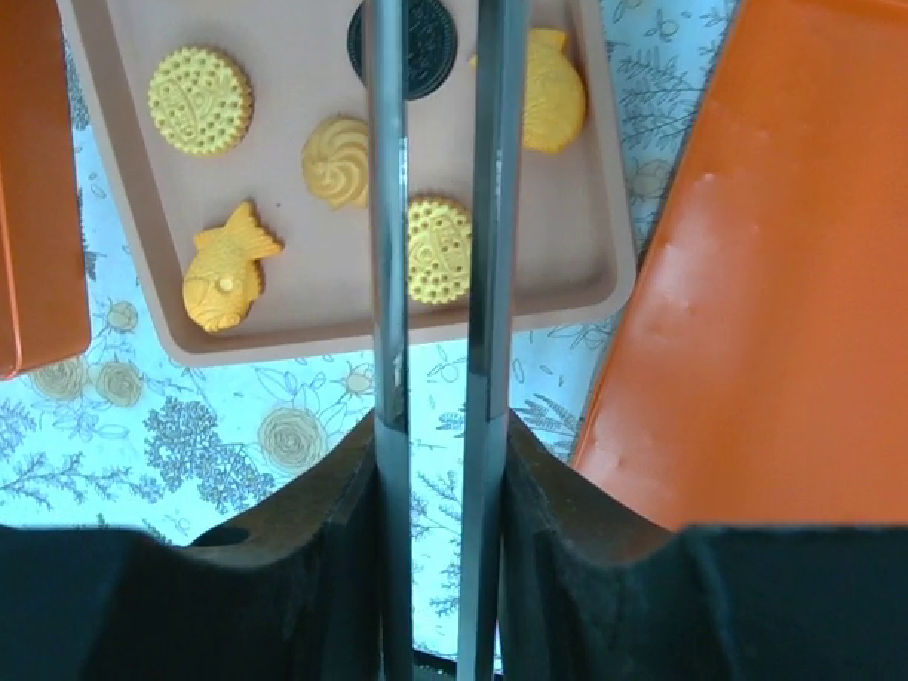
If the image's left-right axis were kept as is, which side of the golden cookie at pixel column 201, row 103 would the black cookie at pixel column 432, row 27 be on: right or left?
right
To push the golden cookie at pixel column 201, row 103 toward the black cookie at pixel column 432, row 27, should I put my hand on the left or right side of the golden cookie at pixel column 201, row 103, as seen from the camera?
left
